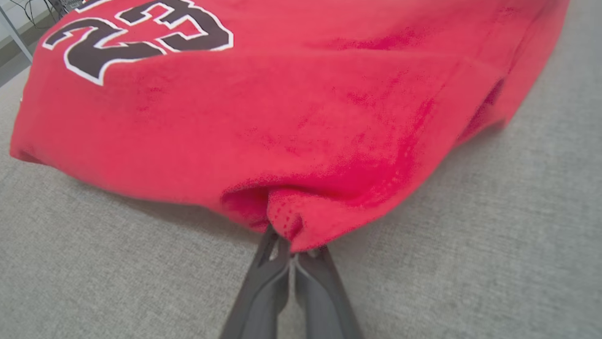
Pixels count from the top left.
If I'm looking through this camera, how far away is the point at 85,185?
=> 0.19m.
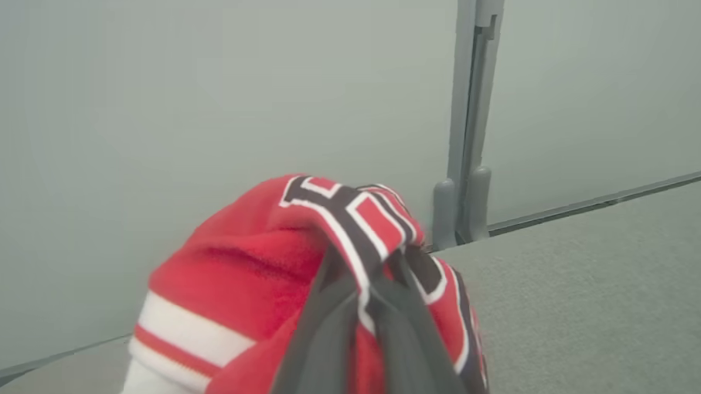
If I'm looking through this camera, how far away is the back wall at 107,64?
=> 0.42m.
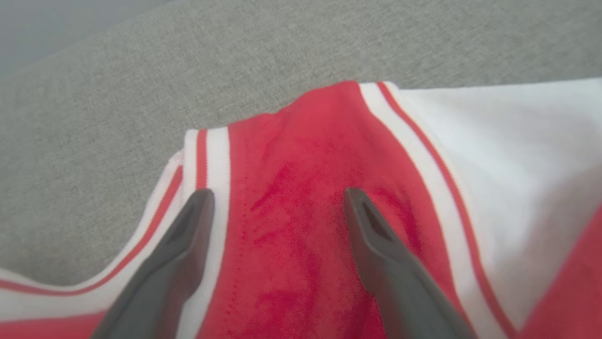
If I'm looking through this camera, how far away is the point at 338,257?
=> 0.10m.
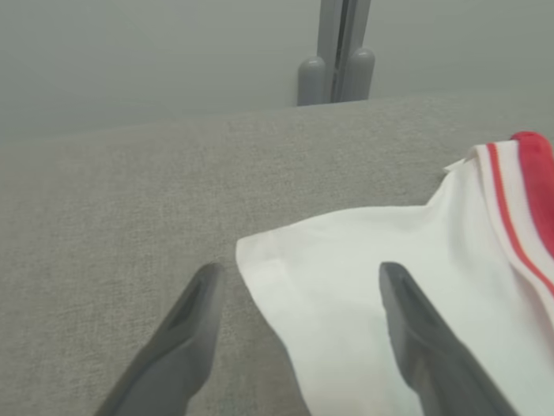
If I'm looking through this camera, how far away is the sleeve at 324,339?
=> 0.14m.
